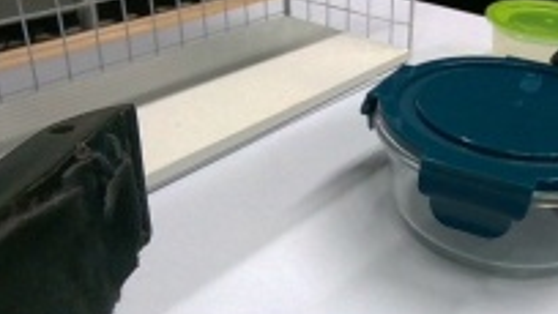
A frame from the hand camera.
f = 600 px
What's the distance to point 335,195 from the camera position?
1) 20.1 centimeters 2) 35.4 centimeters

2

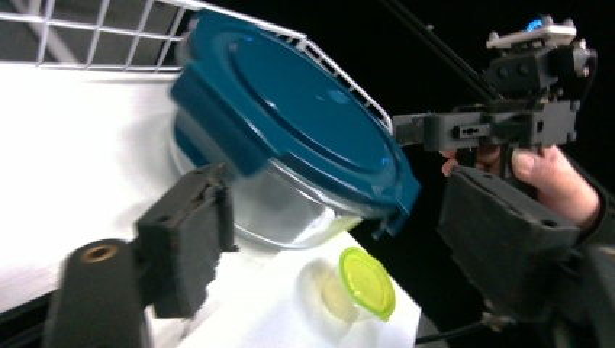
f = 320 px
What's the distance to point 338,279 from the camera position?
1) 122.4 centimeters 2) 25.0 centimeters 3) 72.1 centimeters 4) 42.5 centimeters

4

